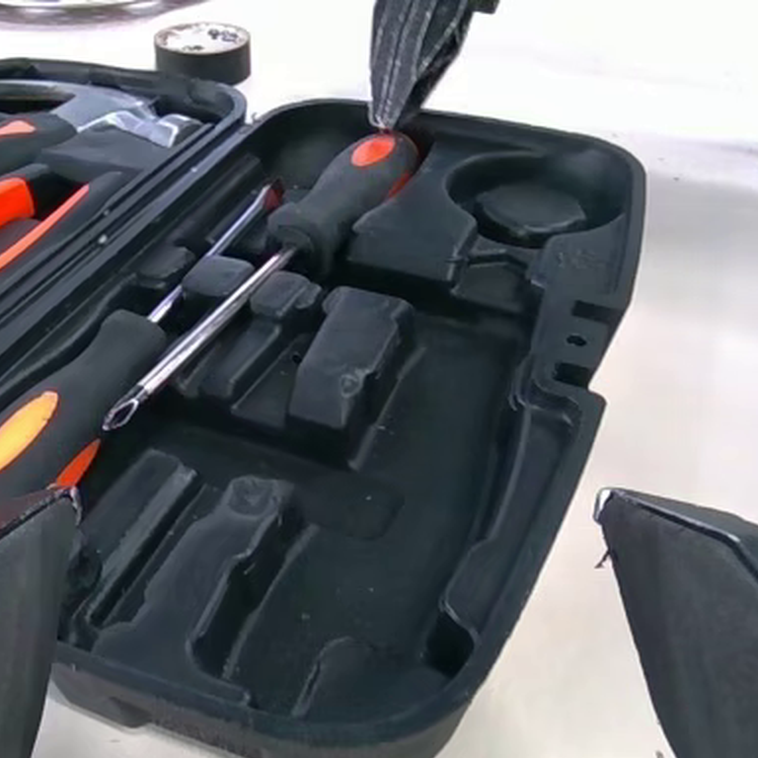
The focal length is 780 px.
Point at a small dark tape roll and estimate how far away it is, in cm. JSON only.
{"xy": [202, 46], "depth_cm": 39.4}
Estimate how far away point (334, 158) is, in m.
0.297
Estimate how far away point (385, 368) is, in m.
0.204
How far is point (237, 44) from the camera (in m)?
0.391
